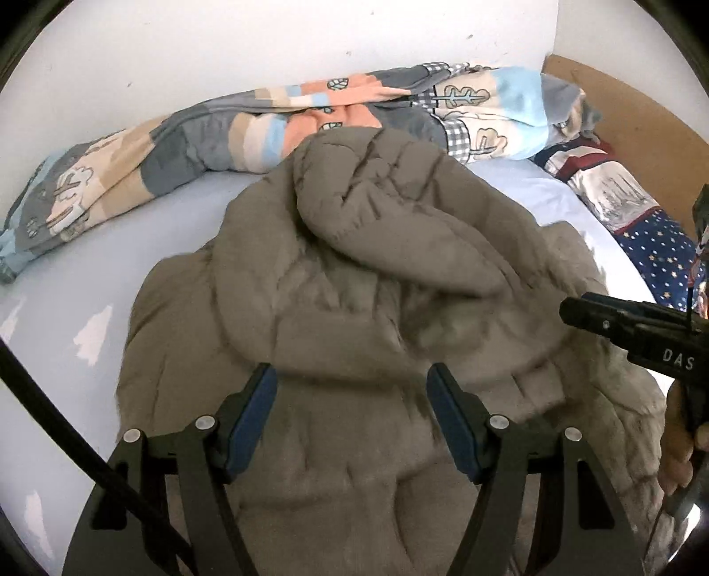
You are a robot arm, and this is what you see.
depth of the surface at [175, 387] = 12 cm.
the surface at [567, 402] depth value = 14 cm.
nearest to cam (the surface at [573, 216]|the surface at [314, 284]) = The surface at [314, 284].
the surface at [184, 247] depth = 31 cm.
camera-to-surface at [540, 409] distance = 13 cm.
